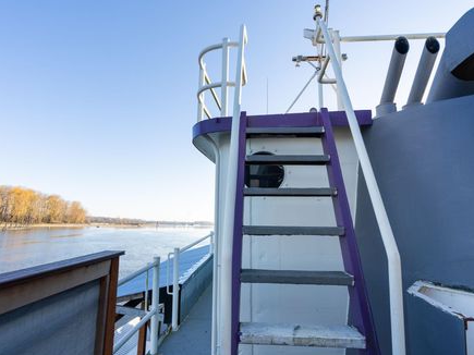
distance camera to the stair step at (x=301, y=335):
1.50 metres
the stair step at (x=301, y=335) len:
0.59 metres
